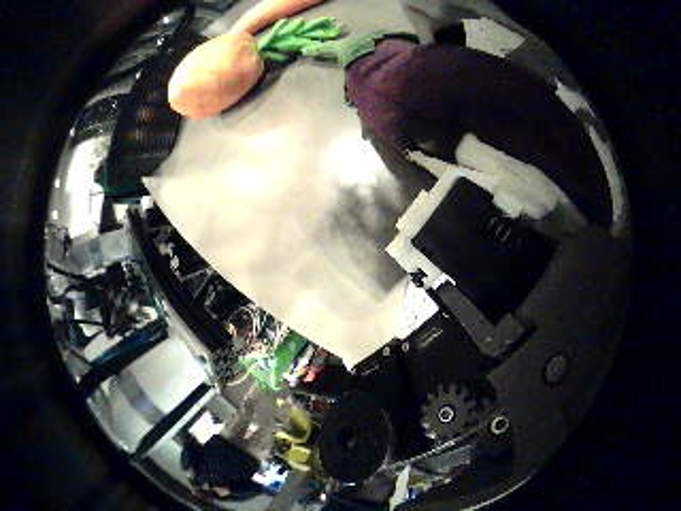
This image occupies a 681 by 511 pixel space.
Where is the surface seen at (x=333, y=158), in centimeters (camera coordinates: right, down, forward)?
(-0.4, -7.0, 11.1)

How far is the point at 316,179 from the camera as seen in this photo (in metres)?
0.119

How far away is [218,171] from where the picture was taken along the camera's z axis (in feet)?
0.474

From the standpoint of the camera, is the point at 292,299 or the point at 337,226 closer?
the point at 337,226

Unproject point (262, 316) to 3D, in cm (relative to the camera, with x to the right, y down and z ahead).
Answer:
(-33.8, 29.2, 64.9)

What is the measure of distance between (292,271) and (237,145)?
5.70 inches

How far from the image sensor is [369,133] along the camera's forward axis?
0.326ft

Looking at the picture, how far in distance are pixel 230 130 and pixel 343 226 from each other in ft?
0.551

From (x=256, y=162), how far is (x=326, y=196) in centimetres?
8.0

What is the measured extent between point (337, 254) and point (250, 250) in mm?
96

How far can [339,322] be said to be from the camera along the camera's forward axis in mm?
148

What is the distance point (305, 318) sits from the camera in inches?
6.23

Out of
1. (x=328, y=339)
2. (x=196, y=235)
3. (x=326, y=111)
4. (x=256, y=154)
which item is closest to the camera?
(x=326, y=111)

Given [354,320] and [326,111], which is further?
[354,320]

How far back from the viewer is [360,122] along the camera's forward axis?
0.098 metres

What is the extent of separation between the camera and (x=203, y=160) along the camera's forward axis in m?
0.148

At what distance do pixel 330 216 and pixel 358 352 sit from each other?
141 mm

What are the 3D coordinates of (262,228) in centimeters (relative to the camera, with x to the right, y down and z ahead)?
(-7.2, -2.2, 14.4)

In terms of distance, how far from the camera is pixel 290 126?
0.367 feet

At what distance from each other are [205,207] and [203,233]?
0.119 ft

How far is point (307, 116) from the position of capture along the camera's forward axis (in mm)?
106

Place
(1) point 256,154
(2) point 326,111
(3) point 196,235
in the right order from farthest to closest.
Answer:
1. (3) point 196,235
2. (1) point 256,154
3. (2) point 326,111
